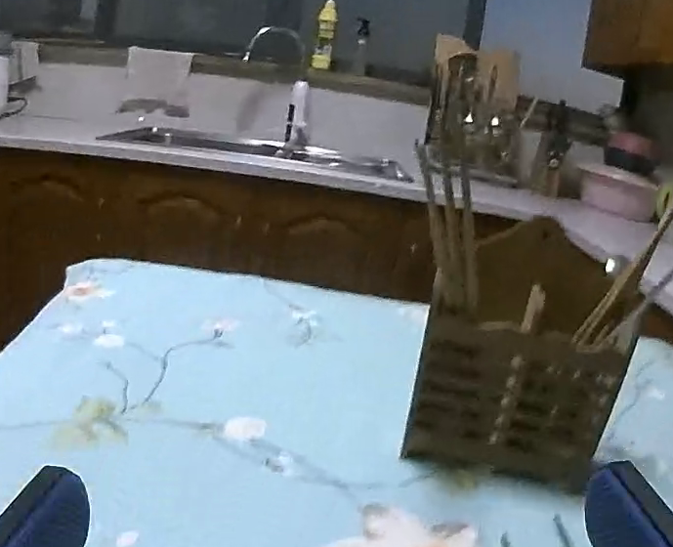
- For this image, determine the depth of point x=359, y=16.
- 1.96 meters.
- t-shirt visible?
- No.
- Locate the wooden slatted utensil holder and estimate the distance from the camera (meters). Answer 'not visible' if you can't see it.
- x=517, y=387, 0.39 meters
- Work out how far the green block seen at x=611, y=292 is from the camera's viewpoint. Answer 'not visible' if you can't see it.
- not visible
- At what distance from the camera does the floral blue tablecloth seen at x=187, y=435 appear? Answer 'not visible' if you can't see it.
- 0.40 meters.
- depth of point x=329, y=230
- 1.44 meters.
